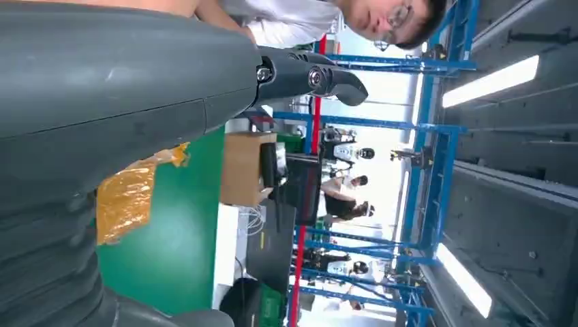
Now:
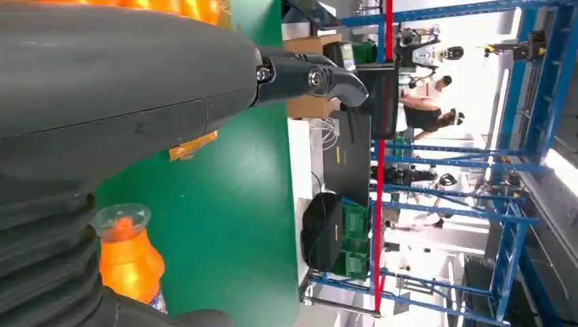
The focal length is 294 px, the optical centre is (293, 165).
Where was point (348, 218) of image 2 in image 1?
[265, 303]
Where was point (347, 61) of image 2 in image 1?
[279, 160]
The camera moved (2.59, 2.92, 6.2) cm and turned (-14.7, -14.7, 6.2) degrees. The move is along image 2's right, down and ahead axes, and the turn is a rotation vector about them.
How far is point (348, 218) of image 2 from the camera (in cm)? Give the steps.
Match in image 1: (265, 303)
Lens distortion: small
With the camera's turn undone = (265, 303) rotated by (14.7, 14.7, -6.2) degrees = (351, 218)
Disparity in x = 351 - 348 = 3 px, too small to triangulate
Estimated depth: about 296.1 cm
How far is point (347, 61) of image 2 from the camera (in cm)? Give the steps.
Match in image 1: (279, 160)
Lens distortion: small
With the camera's turn undone = (279, 160) rotated by (14.7, 14.7, -6.2) degrees = (352, 79)
Disparity in y = 79 - 61 = 18 px
Pixels from centre = 79 - 165 = -86 px
Depth = (focal length * move down - pixels from centre * move ahead) / disparity = (294 * 2.92 - (-86) * 6.2) / 18 = (858.48 - (-533.2)) / 18 = 1391.68 / 18 = 77.3 cm
